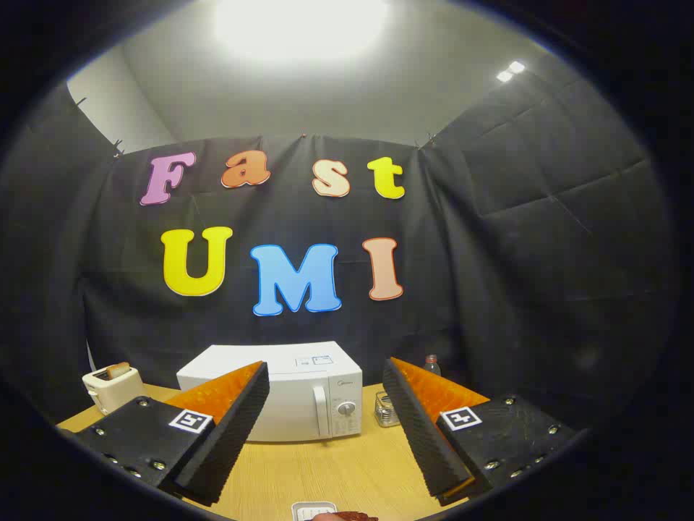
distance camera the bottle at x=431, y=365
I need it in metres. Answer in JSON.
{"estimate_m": 0.527}

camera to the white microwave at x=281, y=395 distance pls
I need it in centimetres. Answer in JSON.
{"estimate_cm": 38.5}

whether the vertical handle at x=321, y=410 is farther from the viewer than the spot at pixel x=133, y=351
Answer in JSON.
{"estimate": false}

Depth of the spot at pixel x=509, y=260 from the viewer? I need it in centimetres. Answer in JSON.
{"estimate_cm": 66.9}

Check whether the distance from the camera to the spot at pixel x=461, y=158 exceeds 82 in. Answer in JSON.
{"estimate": false}

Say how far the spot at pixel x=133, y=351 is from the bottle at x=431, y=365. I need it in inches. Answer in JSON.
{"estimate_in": 42.5}

